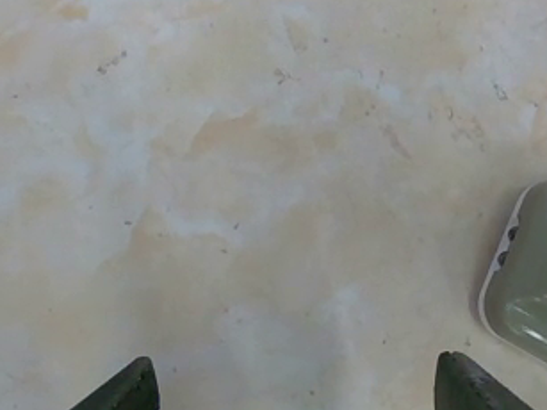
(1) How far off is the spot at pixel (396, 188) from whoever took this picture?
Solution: Close to 0.218 meters.
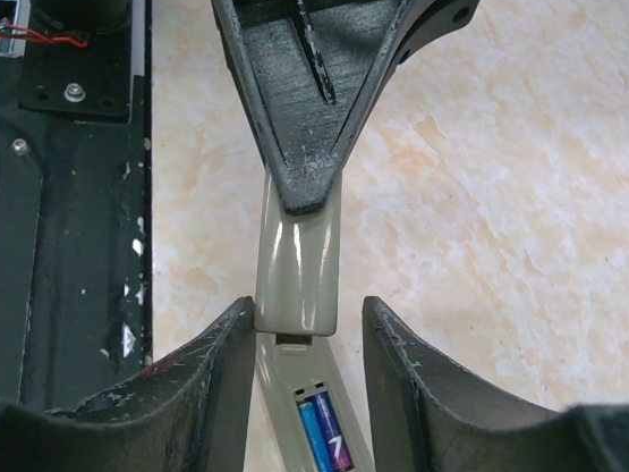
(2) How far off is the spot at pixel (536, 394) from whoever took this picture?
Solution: Close to 0.355 meters.
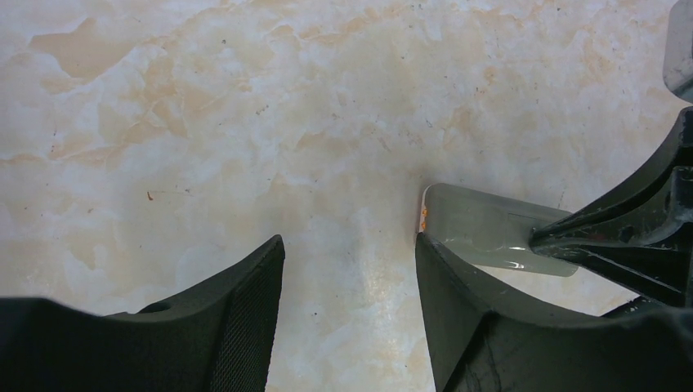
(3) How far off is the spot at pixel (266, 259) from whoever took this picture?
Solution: Close to 0.113 meters.
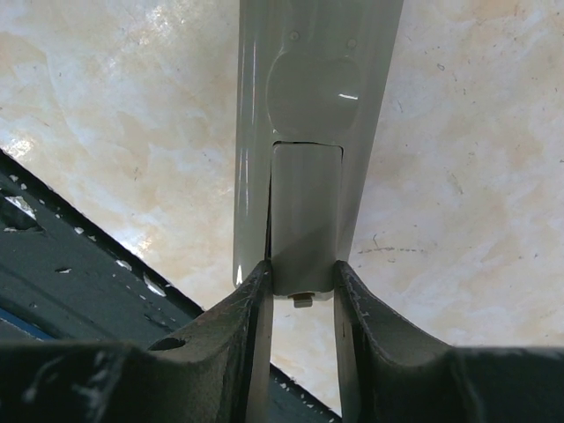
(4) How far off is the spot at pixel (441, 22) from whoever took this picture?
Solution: Close to 0.128 meters.
